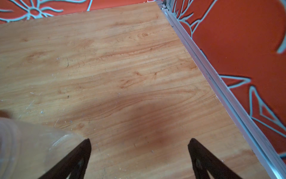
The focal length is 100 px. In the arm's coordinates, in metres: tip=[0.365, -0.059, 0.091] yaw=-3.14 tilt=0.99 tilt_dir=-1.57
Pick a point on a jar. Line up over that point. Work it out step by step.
Jar: at (23, 147)
Going straight down, the gripper lands at: (140, 146)
Gap right in the picture: about -0.185 m
Gap up in the picture: about -0.004 m
Picture right, in the arm's axes = (cos(yaw), sin(yaw)) = (cos(-3.14), sin(-3.14)) = (-1.000, -0.002)
Picture up, in the arm's axes = (-sin(yaw), cos(yaw)) = (0.002, -1.000)
Move = gap right * picture right + gap up * picture up = -0.185 * (-1.000, -0.002) + (-0.004) * (0.002, -1.000) = (0.185, 0.004) m
New position = tip + move = (0.365, -0.059) + (0.185, 0.004) = (0.550, -0.055) m
Length of the move = sqrt(0.185^2 + 0.004^2) = 0.185 m
Lined up before the move (within 0.02 m)? 0.185 >= 0.02, so no
